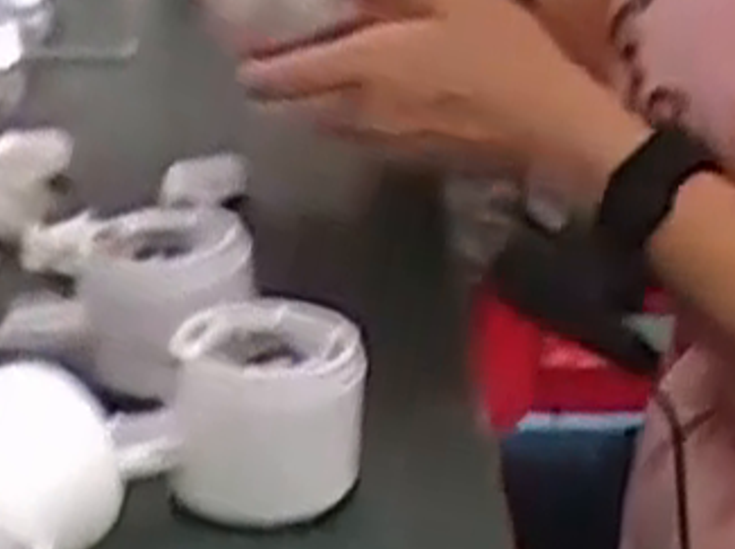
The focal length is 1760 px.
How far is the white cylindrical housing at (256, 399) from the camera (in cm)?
54.6
